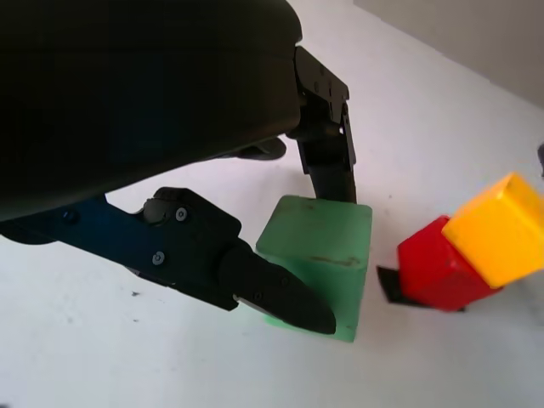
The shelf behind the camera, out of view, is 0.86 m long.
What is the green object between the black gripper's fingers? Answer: A green block
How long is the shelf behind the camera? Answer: The shelf behind the camera is 0.86 m long.
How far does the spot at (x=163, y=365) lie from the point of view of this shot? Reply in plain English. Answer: The z-distance from the camera to the spot at (x=163, y=365) is 16 centimetres.
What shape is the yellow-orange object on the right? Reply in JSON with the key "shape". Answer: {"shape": "cube"}
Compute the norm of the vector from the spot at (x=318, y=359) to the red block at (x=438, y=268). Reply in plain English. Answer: The segment joining the spot at (x=318, y=359) and the red block at (x=438, y=268) has a length of 10 centimetres.
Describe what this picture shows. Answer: A black robotic gripper holds a green block over a white surface, with a red block and a yellow-orange block close together on the right.
